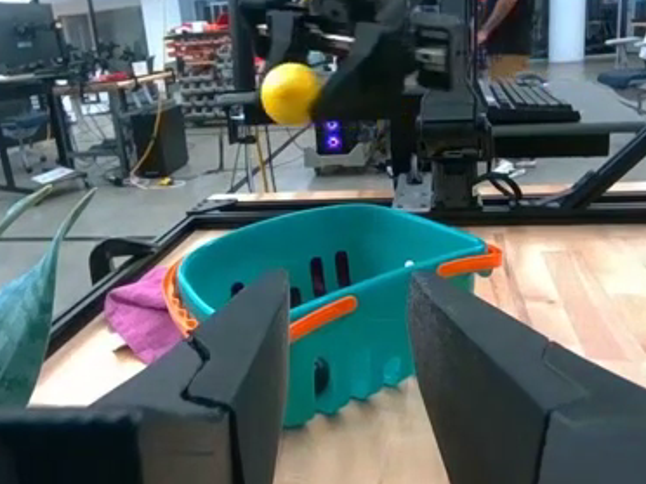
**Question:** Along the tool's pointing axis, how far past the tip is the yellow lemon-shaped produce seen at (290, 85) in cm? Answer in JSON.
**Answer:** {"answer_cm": 26.7}

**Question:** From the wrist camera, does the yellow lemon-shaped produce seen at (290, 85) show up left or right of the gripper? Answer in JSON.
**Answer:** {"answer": "left"}

